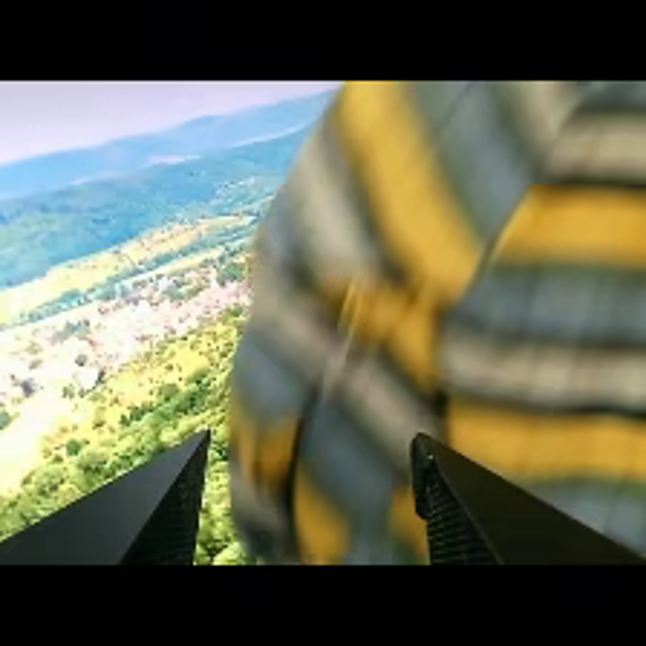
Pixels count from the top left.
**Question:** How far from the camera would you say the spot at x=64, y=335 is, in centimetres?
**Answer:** Its depth is about 45.4cm.

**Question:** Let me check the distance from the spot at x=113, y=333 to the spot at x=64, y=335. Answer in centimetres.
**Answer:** The distance is about 3.1cm.

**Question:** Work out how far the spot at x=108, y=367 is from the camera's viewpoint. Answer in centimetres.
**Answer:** About 45.5cm.

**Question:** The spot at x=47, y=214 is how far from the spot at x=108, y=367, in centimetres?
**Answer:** About 11.8cm.

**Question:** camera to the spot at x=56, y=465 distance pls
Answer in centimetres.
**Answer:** Estimated at 42.4cm.

